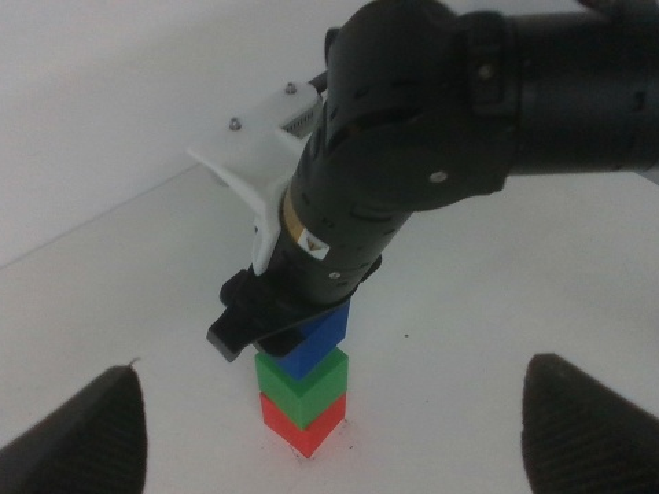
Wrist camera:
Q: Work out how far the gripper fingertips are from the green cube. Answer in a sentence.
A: From the end effector fingertips to the green cube it is 335 millimeters.
